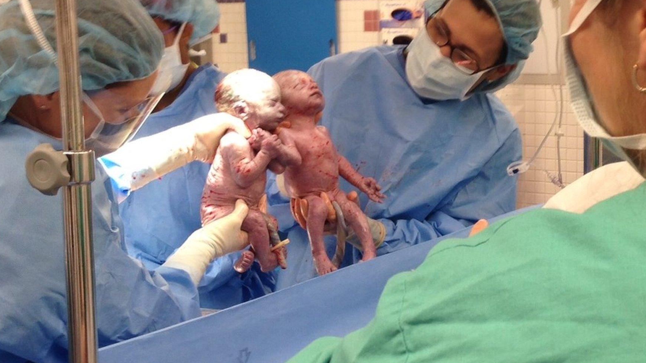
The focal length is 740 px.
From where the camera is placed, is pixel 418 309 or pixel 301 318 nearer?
pixel 418 309

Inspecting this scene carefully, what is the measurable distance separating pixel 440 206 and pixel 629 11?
174 centimetres

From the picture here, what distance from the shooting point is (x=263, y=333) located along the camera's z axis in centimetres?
162

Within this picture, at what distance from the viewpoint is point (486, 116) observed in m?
2.70

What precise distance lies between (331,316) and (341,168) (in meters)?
0.70

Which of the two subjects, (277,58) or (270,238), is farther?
(277,58)

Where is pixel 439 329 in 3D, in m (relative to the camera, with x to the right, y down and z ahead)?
(0.10, 0.13, 0.66)

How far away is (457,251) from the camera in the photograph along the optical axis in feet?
2.36

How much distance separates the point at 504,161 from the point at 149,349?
164 centimetres

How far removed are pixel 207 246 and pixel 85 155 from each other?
0.76m

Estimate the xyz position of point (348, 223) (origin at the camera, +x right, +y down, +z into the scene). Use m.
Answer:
(0.08, 0.13, 2.25)

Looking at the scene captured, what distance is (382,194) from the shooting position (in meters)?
2.39

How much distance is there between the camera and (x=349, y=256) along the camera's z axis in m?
2.33

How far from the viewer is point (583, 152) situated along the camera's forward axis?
282 cm

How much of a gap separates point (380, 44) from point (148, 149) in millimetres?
1412

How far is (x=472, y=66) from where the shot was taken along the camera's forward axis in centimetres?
250

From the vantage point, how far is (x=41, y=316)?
4.52 ft

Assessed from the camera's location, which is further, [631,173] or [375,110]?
[375,110]

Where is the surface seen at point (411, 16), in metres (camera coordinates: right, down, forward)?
(0.43, -0.80, 3.63)

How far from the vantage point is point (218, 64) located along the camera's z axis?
374cm

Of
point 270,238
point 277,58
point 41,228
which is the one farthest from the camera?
point 277,58

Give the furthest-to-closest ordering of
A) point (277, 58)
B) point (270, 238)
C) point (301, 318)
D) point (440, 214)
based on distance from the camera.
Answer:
point (277, 58), point (440, 214), point (270, 238), point (301, 318)

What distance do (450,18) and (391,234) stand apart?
74 cm
